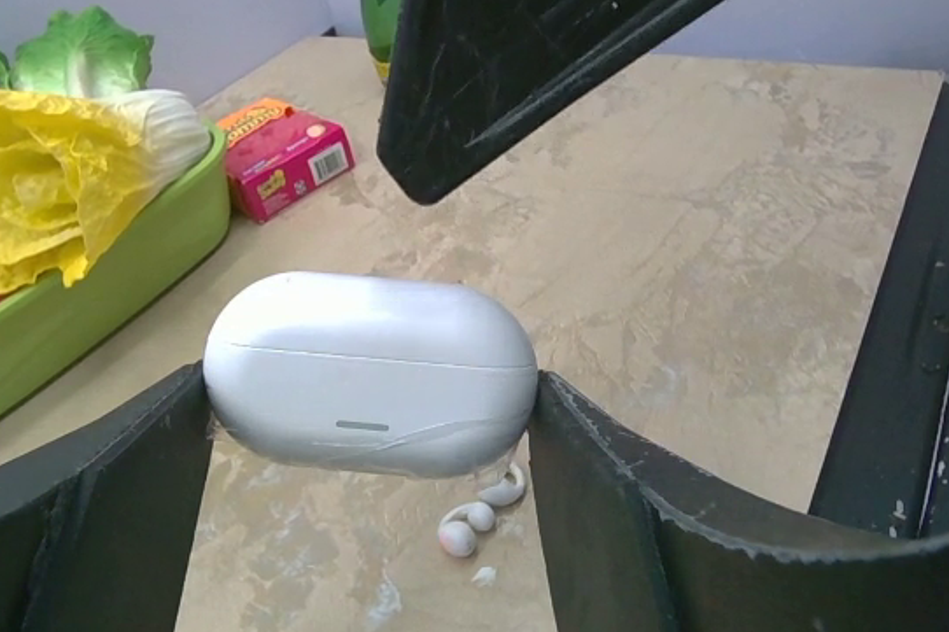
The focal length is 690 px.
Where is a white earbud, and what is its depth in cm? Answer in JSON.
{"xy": [477, 517], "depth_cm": 31.5}
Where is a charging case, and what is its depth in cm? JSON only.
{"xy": [370, 373], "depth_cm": 12.8}
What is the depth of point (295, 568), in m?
0.32
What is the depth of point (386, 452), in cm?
13.1
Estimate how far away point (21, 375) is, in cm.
44.4
